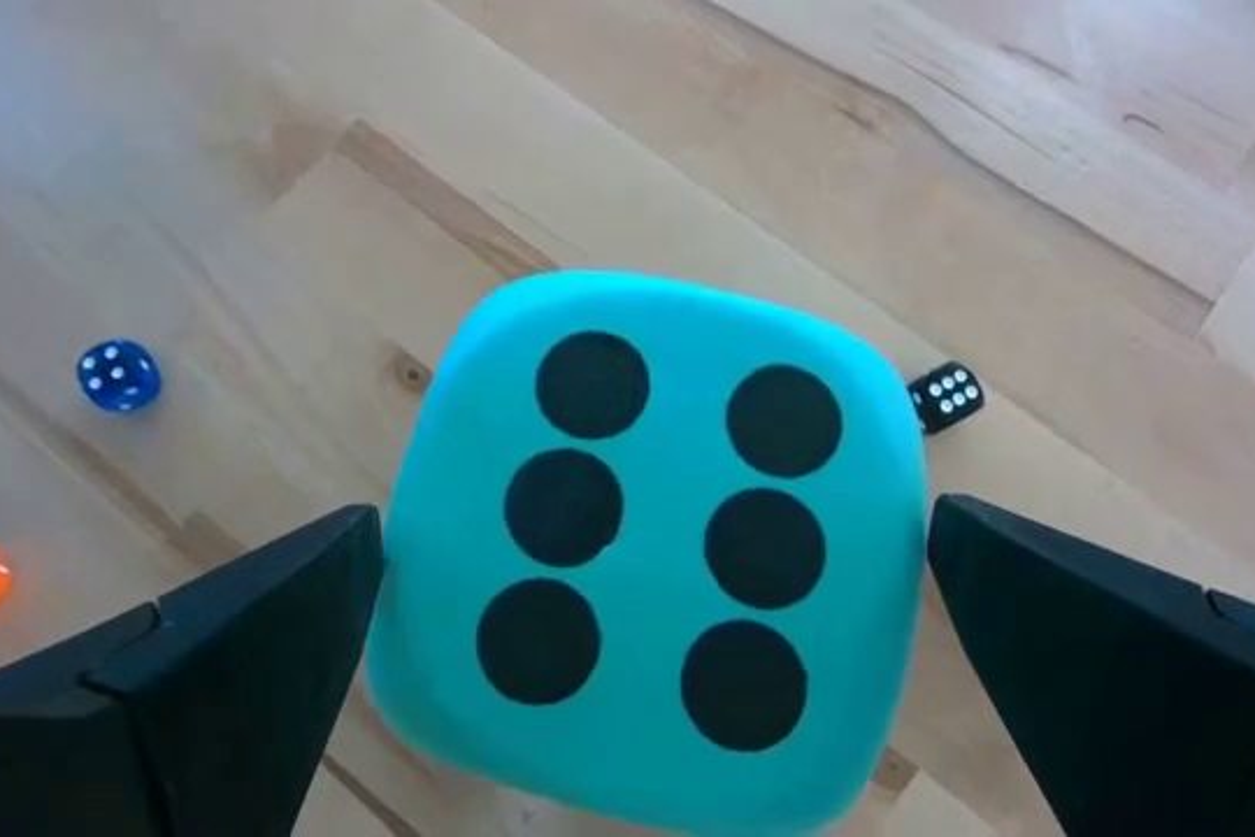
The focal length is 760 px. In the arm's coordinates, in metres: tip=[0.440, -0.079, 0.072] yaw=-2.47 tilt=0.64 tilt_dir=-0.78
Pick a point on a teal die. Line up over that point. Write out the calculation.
Teal die: at (654, 547)
Spot straight below the gripper: (676, 544)
Error right in the picture ≈ -0.003 m
Error up in the picture ≈ 0.000 m
Picture right, in the arm's axes = (cos(yaw), sin(yaw)) = (cos(-2.47), sin(-2.47)) = (-0.783, -0.622)
Picture up, in the arm's axes = (-sin(yaw), cos(yaw)) = (0.622, -0.783)
Move = error right × picture right + error up × picture up = -0.003 × (-0.783, -0.622) + 0.000 × (0.622, -0.783) = (0.002, 0.002) m
Goal = tip + move = (0.440, -0.079) + (0.002, 0.002) = (0.442, -0.077) m
Length of the move = √(0.002² + 0.002²) = 0.003 m
Lined up before the move (within 0.02 m)? 0.003 < 0.02, so yes
